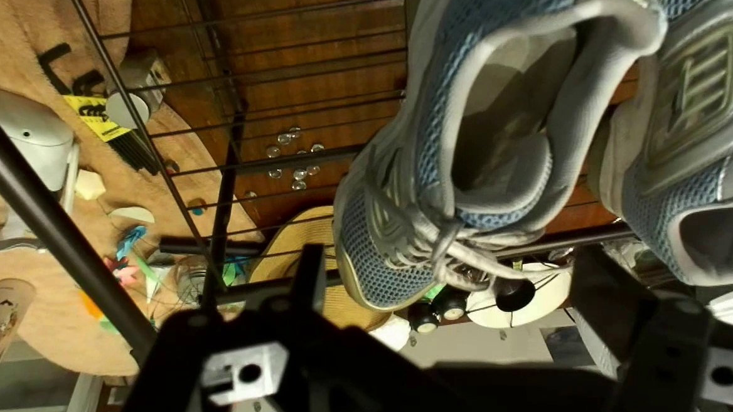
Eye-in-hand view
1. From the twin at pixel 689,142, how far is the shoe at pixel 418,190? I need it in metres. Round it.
Estimated: 0.14 m.
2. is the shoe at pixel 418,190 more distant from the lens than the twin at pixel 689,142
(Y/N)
N
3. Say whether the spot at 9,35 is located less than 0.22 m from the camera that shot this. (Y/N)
N
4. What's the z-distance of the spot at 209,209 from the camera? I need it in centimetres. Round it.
It's roughly 71 cm from the lens.
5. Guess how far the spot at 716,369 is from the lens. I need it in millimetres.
The camera is 114 mm from the spot at 716,369.
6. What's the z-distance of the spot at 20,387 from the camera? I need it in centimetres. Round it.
196 cm.
